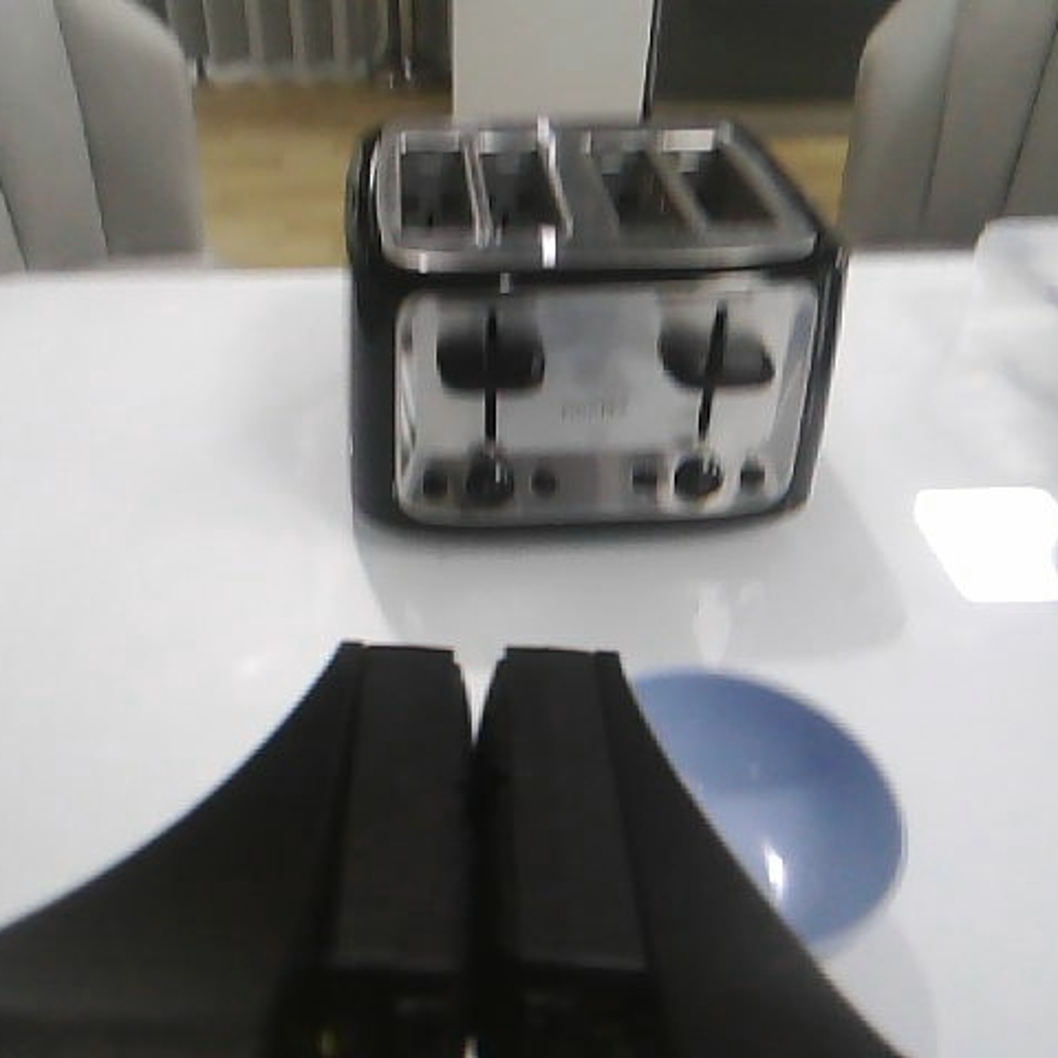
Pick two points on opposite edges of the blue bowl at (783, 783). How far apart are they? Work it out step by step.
Real span ≈ 11.3 cm
Edge pixels: (700, 670), (876, 904)
Span in pixels = √((876 - 700)² + (904 - 670)²) = 293 px
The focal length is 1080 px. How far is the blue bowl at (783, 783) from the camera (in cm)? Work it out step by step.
Depth = focal length · real span / span in pixels = 1080 · 11.3 / 293 = 41.7 cm
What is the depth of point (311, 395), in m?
0.745
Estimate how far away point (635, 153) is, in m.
0.653
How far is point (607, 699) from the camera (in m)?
0.105
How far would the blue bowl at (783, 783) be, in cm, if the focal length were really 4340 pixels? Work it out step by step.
Depth = focal length · real span / span in pixels = 4340 · 11.3 / 293 = 167.4 cm
